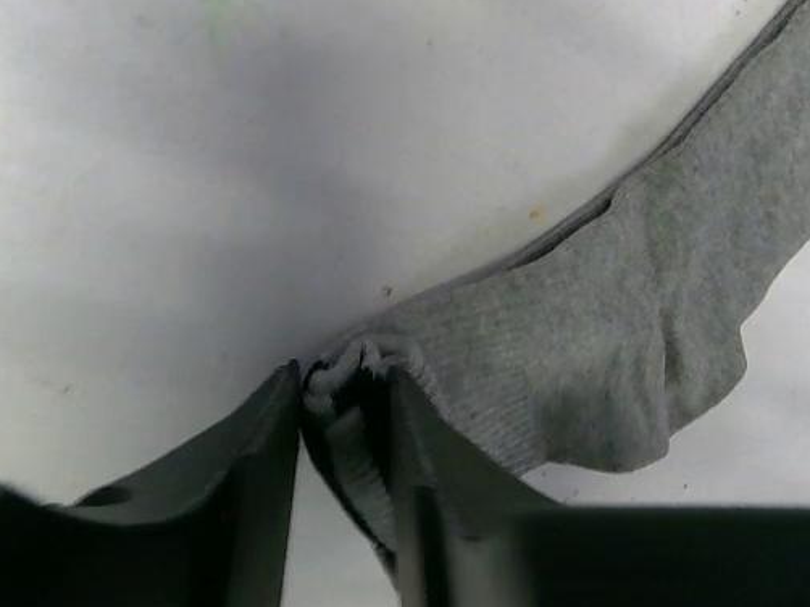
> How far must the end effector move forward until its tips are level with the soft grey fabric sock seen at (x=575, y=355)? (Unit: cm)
2.5 centimeters
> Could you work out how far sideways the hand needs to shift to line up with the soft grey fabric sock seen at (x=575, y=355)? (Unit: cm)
Right: 6.5 centimeters
